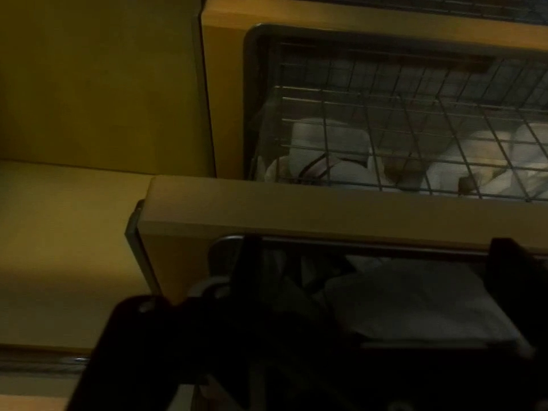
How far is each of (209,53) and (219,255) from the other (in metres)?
0.22

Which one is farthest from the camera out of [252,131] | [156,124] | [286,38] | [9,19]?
[156,124]

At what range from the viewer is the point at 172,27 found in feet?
1.93

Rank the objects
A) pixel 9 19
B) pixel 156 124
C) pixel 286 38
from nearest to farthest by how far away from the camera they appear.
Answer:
1. pixel 286 38
2. pixel 9 19
3. pixel 156 124

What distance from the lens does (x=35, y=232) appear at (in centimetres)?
72.5

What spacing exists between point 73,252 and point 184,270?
0.52 m

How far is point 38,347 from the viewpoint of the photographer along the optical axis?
0.35 metres

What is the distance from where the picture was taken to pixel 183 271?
0.27 m

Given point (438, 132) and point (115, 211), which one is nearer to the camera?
point (438, 132)

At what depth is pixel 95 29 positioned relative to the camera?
0.60 meters

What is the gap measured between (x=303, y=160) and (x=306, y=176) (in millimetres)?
15

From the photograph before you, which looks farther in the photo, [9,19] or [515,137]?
[9,19]

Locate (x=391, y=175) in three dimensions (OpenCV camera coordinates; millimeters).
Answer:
(97, -25, 343)

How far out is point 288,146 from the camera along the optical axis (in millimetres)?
364

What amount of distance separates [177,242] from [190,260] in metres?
0.02

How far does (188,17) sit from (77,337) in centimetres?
47.9

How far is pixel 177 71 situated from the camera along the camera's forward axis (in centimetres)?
63.9

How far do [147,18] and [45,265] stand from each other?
16.34 inches

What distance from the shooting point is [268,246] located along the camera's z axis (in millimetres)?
234

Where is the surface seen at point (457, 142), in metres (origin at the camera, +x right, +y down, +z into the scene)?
(0.152, -0.052, 0.340)

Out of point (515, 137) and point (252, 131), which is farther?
point (252, 131)

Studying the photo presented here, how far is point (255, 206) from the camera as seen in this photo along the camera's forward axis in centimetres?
23.5

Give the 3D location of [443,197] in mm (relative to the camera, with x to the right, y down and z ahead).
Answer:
(101, -5, 246)
